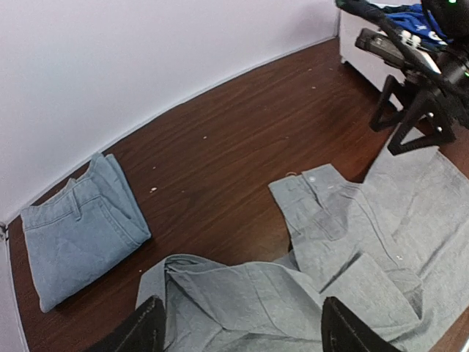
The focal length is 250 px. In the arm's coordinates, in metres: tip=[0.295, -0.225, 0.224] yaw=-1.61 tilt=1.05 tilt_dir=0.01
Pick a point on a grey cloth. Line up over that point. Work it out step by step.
Grey cloth: at (382, 243)
Spot straight below the gripper: (257, 327)
Offset right in the image ≈ 0.174 m
Offset up in the image ≈ 0.095 m
Image right, in the arm's axes = (cos(yaw), sin(yaw)) = (cos(-1.61), sin(-1.61)) = (-0.039, -0.999)
Image up, in the arm's axes = (-sin(yaw), cos(yaw)) = (0.999, -0.039)
Move = offset right × image right + offset up × image up = 0.174 × (-0.039, -0.999) + 0.095 × (0.999, -0.039) = (0.088, -0.178) m
Goal = tip + move = (0.295, -0.225) + (0.088, -0.178) = (0.383, -0.403) m
Length of the move = √(0.088² + (-0.178)²) = 0.199 m
Lined up to begin with (within 0.02 m)? 0.199 ≥ 0.02, so no
